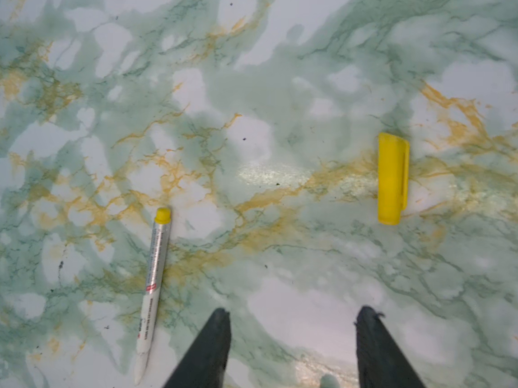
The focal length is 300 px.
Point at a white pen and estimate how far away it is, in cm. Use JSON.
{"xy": [162, 216], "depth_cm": 20.3}
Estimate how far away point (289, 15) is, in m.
0.17
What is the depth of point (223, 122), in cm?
19.1
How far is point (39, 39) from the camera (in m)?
0.26
